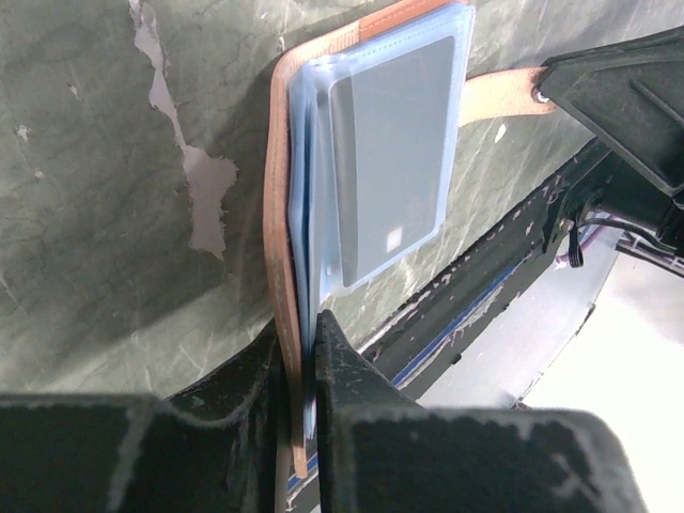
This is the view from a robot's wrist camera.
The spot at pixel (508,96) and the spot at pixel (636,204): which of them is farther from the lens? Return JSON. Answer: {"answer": "spot at pixel (636,204)"}
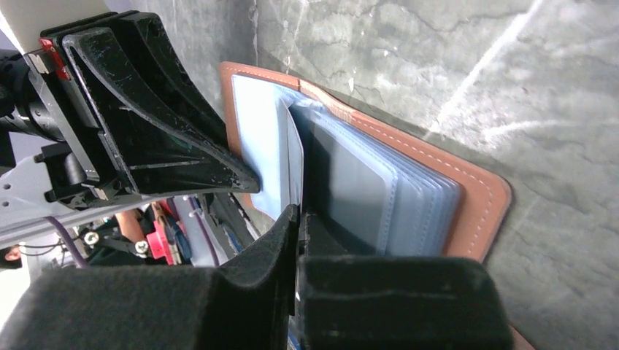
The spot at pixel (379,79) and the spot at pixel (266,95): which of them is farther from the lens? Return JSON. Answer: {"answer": "spot at pixel (266,95)"}
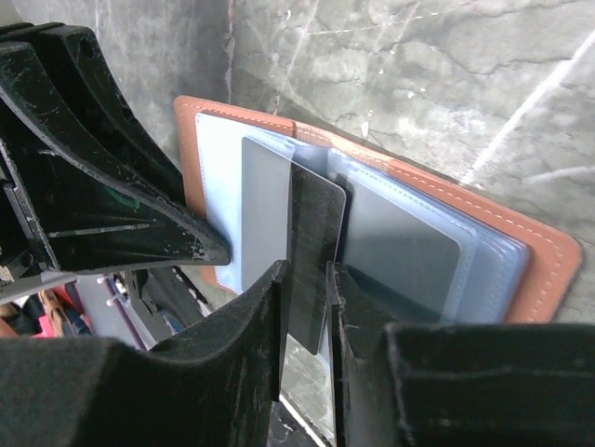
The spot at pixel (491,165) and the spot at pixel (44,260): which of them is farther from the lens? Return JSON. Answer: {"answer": "spot at pixel (44,260)"}
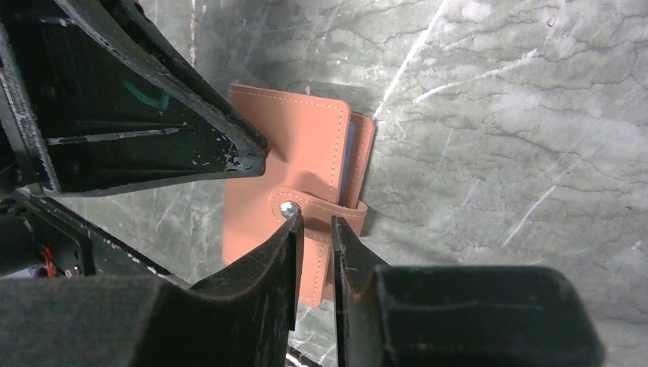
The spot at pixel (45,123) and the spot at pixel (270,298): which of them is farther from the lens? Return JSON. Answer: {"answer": "spot at pixel (45,123)"}
